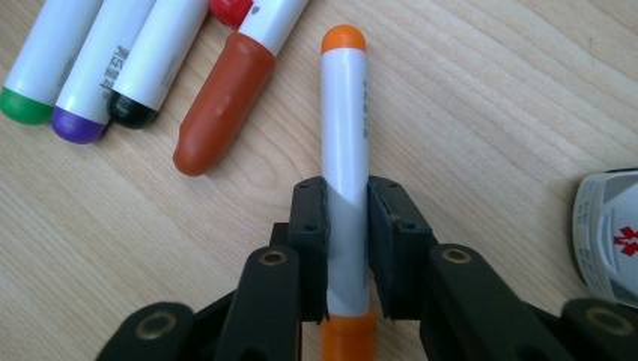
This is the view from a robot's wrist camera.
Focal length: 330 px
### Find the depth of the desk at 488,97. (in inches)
approximately 4.3in

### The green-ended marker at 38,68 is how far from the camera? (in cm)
approximately 10.6cm

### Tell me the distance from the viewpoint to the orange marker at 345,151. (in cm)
approximately 8.4cm

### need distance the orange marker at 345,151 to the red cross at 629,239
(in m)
approximately 0.081m

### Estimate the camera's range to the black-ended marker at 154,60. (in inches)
approximately 4.1in

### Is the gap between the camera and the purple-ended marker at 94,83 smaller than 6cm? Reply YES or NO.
NO

